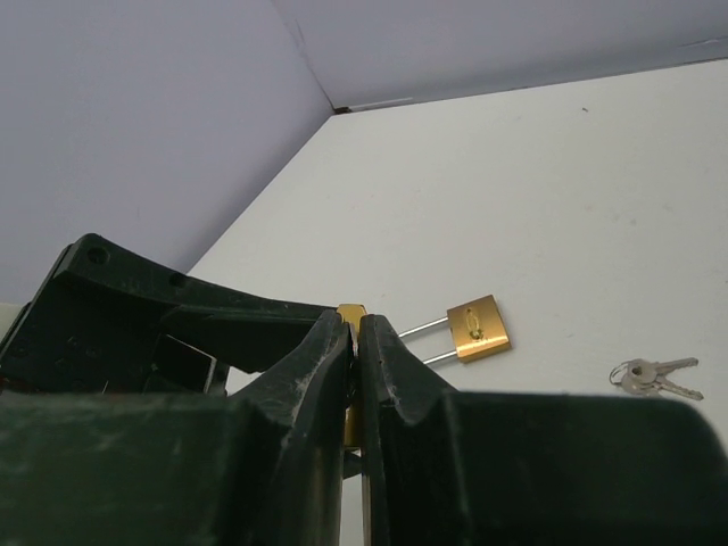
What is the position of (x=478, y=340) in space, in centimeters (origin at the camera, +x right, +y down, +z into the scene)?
(9.9, 6.0, 37.9)

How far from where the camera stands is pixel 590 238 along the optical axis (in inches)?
16.32

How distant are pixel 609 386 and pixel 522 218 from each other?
0.679 ft

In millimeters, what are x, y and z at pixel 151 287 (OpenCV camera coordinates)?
(-86, 7, 182)

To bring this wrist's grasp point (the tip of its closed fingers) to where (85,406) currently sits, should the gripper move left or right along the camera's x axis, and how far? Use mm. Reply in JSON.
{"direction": "left", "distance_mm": 18}

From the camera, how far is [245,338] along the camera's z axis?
193 millimetres

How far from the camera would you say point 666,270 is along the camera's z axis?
357mm

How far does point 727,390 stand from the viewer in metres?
0.283

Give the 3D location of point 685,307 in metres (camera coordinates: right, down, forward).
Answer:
(0.242, 0.028, 0.330)

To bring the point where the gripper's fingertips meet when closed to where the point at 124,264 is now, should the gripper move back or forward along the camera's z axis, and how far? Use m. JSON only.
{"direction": "forward", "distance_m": 0.034}

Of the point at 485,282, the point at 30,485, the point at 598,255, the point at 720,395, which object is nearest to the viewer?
the point at 30,485

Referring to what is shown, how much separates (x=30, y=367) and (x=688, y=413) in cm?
18.9

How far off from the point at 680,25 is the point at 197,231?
76.5cm

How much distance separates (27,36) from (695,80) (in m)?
0.826

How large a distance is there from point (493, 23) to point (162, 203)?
59.3 centimetres

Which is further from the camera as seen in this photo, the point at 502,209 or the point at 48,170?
the point at 48,170

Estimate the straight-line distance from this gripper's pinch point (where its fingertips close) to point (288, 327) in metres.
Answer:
0.046

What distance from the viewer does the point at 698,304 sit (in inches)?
12.86

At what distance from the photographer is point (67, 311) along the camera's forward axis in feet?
0.567

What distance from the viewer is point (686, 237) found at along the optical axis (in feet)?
1.210

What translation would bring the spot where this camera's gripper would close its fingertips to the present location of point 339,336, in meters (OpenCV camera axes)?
(-0.003, -0.001, -0.027)

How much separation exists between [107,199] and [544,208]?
2.054 feet

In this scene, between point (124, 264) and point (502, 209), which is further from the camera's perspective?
point (502, 209)

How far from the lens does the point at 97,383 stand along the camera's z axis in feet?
0.561

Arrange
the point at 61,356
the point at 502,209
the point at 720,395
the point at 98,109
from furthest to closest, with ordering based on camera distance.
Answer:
the point at 98,109
the point at 502,209
the point at 720,395
the point at 61,356

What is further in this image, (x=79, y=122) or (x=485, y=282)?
(x=79, y=122)

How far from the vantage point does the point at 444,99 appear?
0.808 metres
